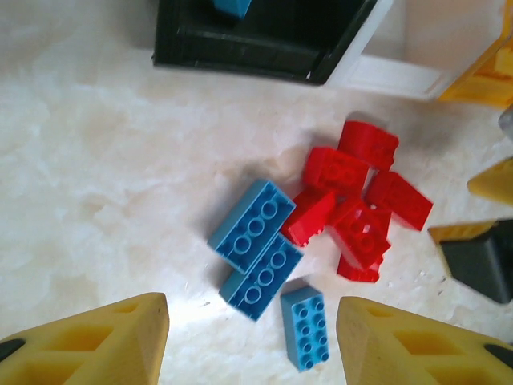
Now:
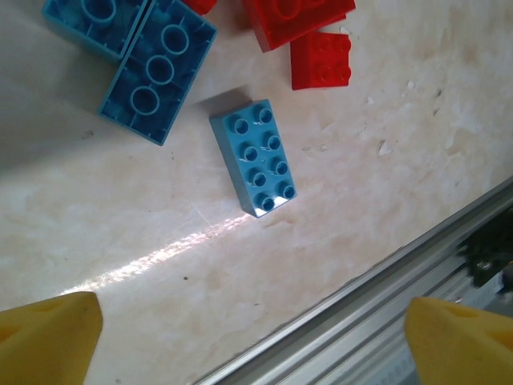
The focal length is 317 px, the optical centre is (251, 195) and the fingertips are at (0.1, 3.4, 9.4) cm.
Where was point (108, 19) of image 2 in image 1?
[244, 252]
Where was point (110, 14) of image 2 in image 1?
[246, 249]
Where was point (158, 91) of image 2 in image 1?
[261, 289]
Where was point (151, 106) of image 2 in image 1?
[255, 297]
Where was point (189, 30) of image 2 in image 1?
[287, 253]
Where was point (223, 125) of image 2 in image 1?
[291, 308]
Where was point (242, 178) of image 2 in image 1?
[295, 343]
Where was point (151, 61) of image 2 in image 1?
[262, 272]
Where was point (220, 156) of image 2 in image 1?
[281, 320]
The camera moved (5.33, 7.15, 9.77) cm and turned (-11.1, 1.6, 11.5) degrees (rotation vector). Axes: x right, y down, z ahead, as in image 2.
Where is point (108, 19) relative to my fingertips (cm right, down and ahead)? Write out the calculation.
Match in image 1: (244, 252)
Lens distortion: small
Corrected for the turn = (244, 252) rotated by (11.1, -1.6, -11.5) degrees = (241, 192)
Disparity in y = 192 − 19 = 173 px
Pixels from centre = 192 − 195 = -3 px
Depth = (focal length × move down − pixels from centre × move ahead) / disparity = (317 × 7.15 − (-3) × 9.77) / 173 = (2266.55 − (-29.31)) / 173 = 2295.86 / 173 = 13.3 cm
Right of the camera ≈ -6.1 cm
Down from the camera ≈ -7.5 cm
Offset = (right, down, depth) − fingertips = (-6.1, -7.5, 13.3) − (0.1, 3.4, 9.4) = (-6.2, -10.9, 3.9) cm
Between the fingers? no
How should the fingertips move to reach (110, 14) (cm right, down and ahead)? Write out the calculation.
Match in image 1: (246, 249)
Lens distortion: small
Corrected for the turn = (246, 249) rotated by (11.1, -1.6, -11.5) degrees = (242, 188)
Disparity in y = 188 − 14 = 174 px
Pixels from centre = 188 − 195 = -7 px
Depth = (focal length × move down − pixels from centre × move ahead) / disparity = (317 × 7.15 − (-7) × 9.77) / 174 = (2266.55 − (-68.39)) / 174 = 2334.94 / 174 = 13.4 cm
Right of the camera = (x − centre x) × depth / focal length = (110 − 251) × 13.4 / 317 = -6.0 cm
Down from the camera = (y − centre y) × depth / focal length = (14 − 195) × 13.4 / 317 = -7.7 cm
Offset = (right, down, depth) − fingertips = (-6.0, -7.7, 13.4) − (0.1, 3.4, 9.4) = (-6.1, -11.1, 4.0) cm
Between the fingers? no
